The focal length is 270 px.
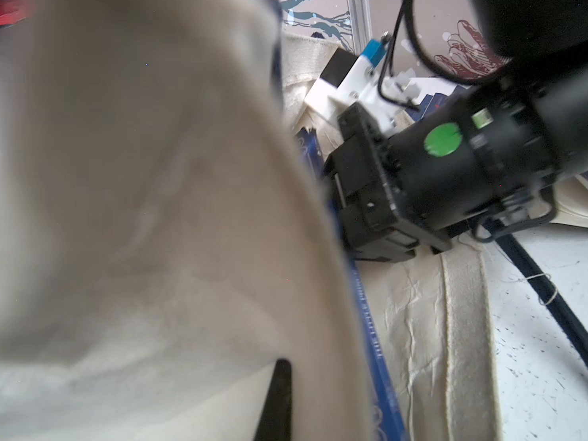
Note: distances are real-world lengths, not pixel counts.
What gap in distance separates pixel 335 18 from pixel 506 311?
2.488ft

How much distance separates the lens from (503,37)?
3.88 inches

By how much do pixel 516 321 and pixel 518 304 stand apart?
0.02m

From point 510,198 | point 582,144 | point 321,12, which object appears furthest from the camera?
point 321,12

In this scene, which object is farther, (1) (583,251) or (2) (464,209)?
(1) (583,251)

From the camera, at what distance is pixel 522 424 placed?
0.18 meters

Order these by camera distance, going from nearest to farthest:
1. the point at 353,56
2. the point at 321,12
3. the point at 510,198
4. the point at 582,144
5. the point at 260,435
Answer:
the point at 260,435, the point at 582,144, the point at 510,198, the point at 353,56, the point at 321,12

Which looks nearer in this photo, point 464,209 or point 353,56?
point 464,209

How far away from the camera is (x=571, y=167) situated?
4.22 inches

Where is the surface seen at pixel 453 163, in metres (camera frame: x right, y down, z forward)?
(0.075, -0.025, 0.126)

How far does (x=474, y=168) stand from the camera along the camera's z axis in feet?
0.40

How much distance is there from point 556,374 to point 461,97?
0.20 metres

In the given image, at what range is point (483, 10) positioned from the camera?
0.10 meters

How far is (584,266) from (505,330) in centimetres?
9.6

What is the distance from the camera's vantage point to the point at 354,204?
5.56 inches

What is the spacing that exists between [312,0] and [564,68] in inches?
28.64

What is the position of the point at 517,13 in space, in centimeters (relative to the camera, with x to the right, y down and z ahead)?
(7.4, -6.4, 8.8)

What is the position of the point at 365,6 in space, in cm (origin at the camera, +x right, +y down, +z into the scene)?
(19.3, -54.0, 71.4)

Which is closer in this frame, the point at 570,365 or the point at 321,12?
the point at 570,365

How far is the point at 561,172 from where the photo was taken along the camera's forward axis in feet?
0.36

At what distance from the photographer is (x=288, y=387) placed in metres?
0.07

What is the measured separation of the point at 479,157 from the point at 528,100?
0.082ft

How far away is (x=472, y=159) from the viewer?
122 mm
